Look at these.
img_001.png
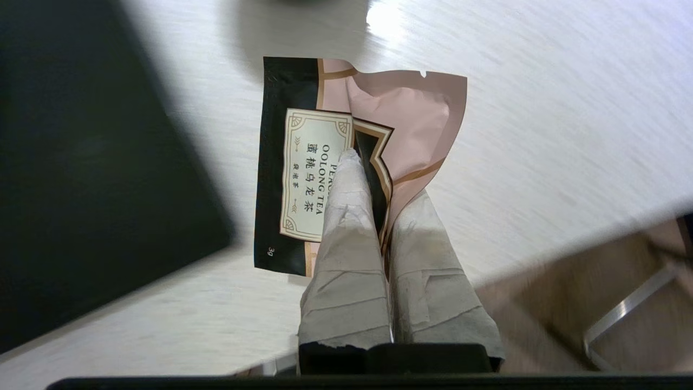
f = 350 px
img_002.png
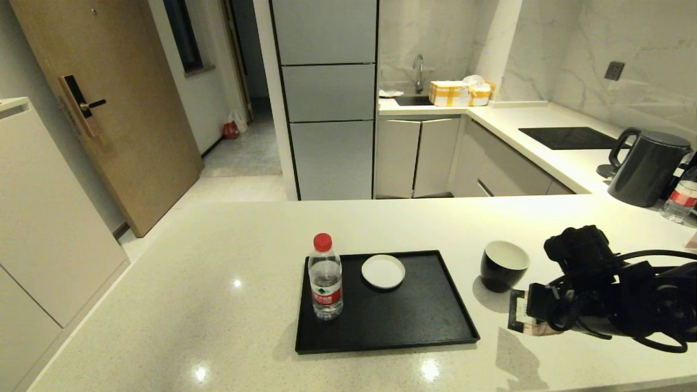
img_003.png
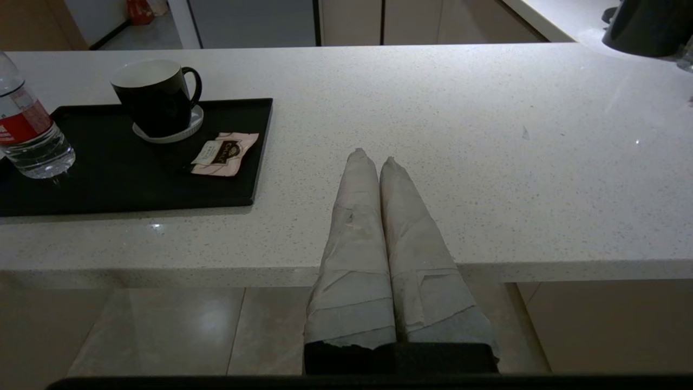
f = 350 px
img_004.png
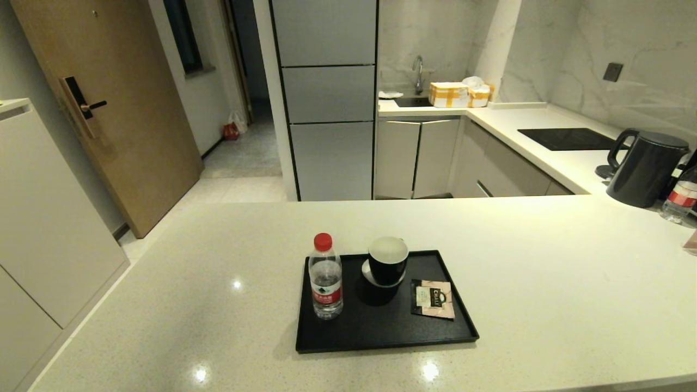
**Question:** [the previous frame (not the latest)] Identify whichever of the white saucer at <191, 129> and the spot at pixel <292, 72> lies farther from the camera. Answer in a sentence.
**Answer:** The spot at pixel <292, 72> is further away.

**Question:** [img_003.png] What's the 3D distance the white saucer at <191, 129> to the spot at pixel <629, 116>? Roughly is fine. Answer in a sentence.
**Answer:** That's roughly 66 centimetres.

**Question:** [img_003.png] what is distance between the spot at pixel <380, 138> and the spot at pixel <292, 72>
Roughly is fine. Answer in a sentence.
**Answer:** I get 24 centimetres.

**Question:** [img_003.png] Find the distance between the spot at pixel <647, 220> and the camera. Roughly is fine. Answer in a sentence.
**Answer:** The depth is 40 centimetres.

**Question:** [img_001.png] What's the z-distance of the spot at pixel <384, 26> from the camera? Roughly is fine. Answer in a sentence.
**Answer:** It's 20 centimetres away.

